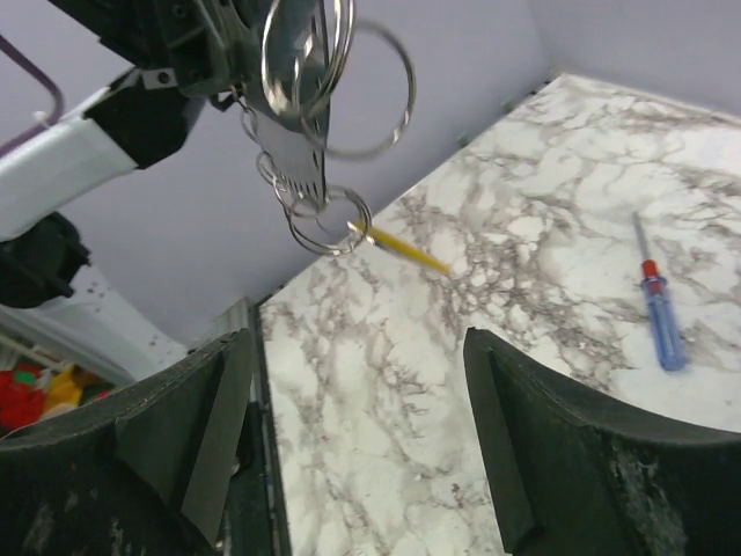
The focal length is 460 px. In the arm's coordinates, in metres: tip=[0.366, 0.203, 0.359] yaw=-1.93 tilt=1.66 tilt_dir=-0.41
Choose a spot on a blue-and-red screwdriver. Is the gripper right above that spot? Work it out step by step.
Blue-and-red screwdriver: at (667, 341)
Spot straight below the gripper: below the image
Offset right in the image ~ 0.126 m
Offset up in the image ~ 0.164 m
Image right, in the arm's axes = (cos(yaw), sin(yaw)) = (cos(-1.93), sin(-1.93)) = (-0.352, -0.936)
Image up, in the arm's axes = (-sin(yaw), cos(yaw)) = (0.936, -0.352)
Move = offset right * image right + offset up * image up = 0.126 * (-0.352, -0.936) + 0.164 * (0.936, -0.352) = (0.109, -0.176) m
Target = tip + move = (0.366, 0.203) + (0.109, -0.176) = (0.475, 0.027) m
Distance to move = sqrt(0.109**2 + (-0.176)**2) = 0.207 m
Lined up (within 0.02 m)? 0.207 >= 0.02, so no
